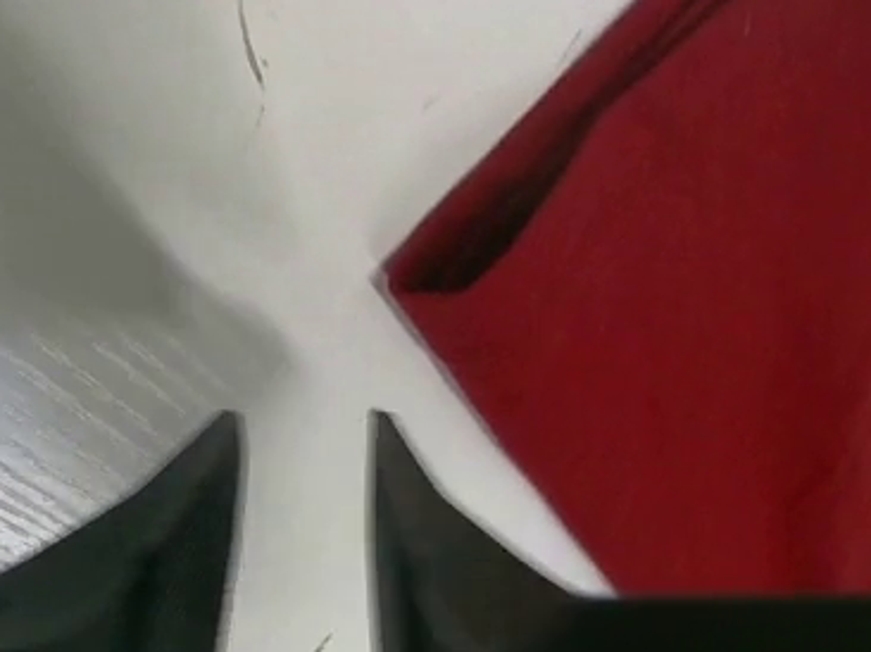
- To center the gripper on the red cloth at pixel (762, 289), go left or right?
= right
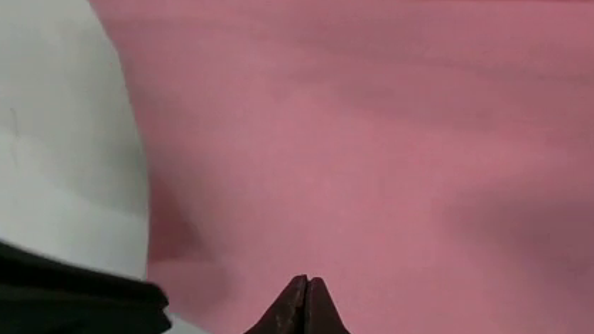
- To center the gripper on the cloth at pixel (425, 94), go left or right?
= right
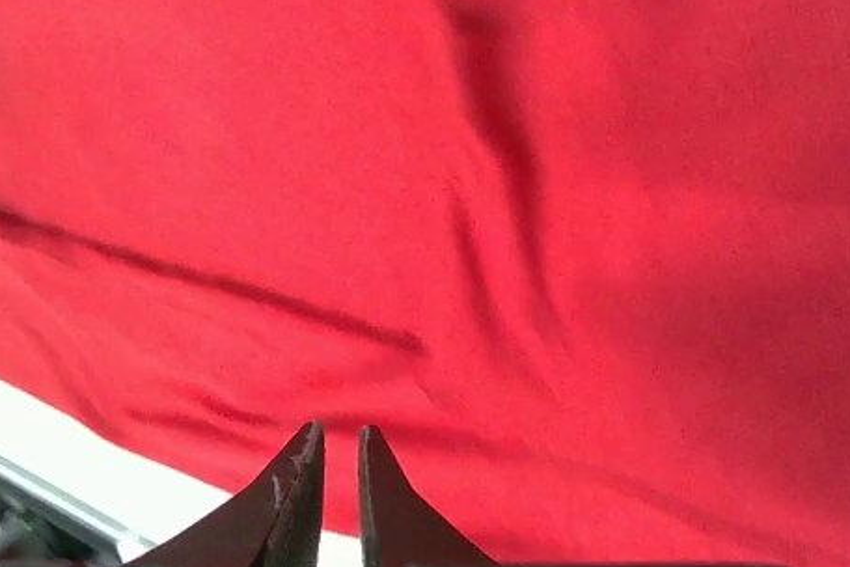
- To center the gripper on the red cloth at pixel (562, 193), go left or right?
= right
